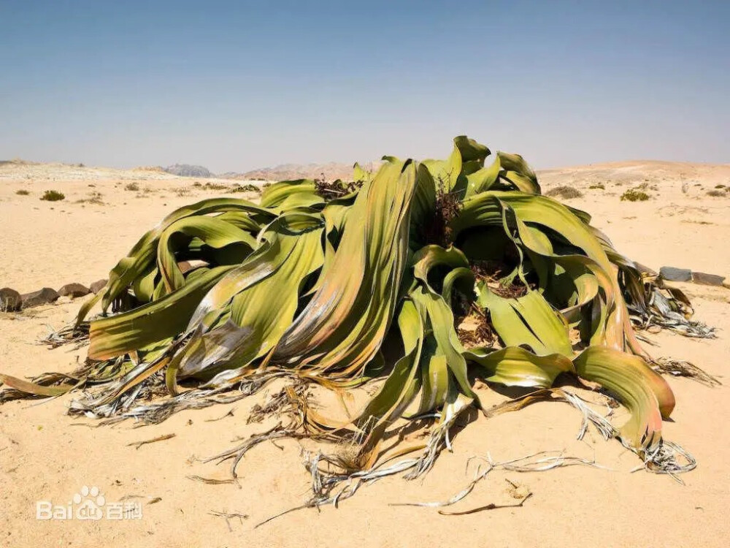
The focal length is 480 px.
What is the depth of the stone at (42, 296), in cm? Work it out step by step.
Opposite edges: (21, 304), (59, 295)
Actual size: about 29.7 cm
Size in pixels = sqrt((59 - 21)^2 + (304 - 295)^2) = 39 px
Distance = focal length * actual size / size in pixels = 480 * 29.7 / 39 = 365.5 cm
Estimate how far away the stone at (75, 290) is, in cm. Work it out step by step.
Opposite edges: (58, 294), (88, 288)
Actual size: about 24.9 cm
Size in pixels = sqrt((88 - 58)^2 + (294 - 288)^2) = 31 px
Distance = focal length * actual size / size in pixels = 480 * 24.9 / 31 = 385.5 cm
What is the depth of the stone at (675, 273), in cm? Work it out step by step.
Opposite edges: (659, 272), (692, 276)
Actual size: about 30.0 cm
Size in pixels = sqrt((692 - 659)^2 + (276 - 272)^2) = 33 px
Distance = focal length * actual size / size in pixels = 480 * 30.0 / 33 = 436.4 cm
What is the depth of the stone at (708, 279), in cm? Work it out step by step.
Opposite edges: (692, 275), (725, 280)
Actual size: about 29.4 cm
Size in pixels = sqrt((725 - 692)^2 + (280 - 275)^2) = 33 px
Distance = focal length * actual size / size in pixels = 480 * 29.4 / 33 = 427.6 cm
